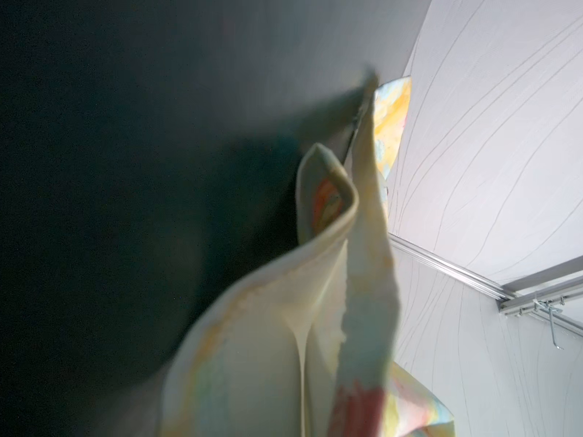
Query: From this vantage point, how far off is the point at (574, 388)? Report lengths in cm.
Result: 63.5 cm
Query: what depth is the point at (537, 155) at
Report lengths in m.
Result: 0.430 m
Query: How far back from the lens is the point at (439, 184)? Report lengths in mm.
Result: 576 mm
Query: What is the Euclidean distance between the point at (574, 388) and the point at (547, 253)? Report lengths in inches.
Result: 15.0 in
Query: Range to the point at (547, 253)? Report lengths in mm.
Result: 566 mm
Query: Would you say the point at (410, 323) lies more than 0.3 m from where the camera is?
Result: Yep
